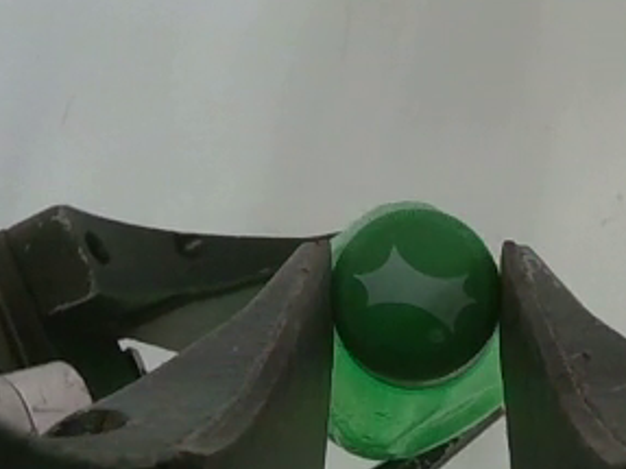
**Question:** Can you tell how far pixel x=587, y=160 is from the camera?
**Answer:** approx. 0.456 metres

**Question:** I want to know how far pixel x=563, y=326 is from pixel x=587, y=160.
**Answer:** approx. 0.376 metres

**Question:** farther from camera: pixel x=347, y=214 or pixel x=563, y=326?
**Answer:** pixel x=347, y=214

